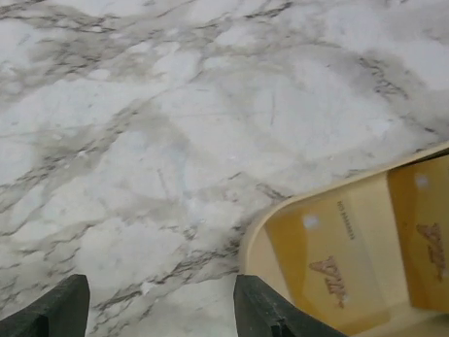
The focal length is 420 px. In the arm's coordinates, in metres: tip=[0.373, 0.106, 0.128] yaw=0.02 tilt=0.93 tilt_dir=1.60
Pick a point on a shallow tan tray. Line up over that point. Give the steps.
Shallow tan tray: at (417, 330)
Going straight down, the gripper lands at: (170, 271)
Offset right in the picture ~ 0.143 m
Offset up in the picture ~ -0.035 m
Picture right, in the arm's axes = (cos(yaw), sin(yaw)) = (cos(0.02), sin(0.02)) = (1.000, 0.020)
Picture up, in the arm's axes = (-sin(yaw), cos(yaw)) = (-0.020, 1.000)
Move = offset right * picture right + offset up * picture up = 0.143 * (1.000, 0.020) + (-0.035) * (-0.020, 1.000) = (0.144, -0.032) m
Goal = tip + move = (0.373, 0.106) + (0.144, -0.032) = (0.517, 0.074) m
Distance to move = sqrt(0.144**2 + (-0.032)**2) = 0.148 m
Lined up before moving (within 0.02 m)? 0.148 >= 0.02, so no
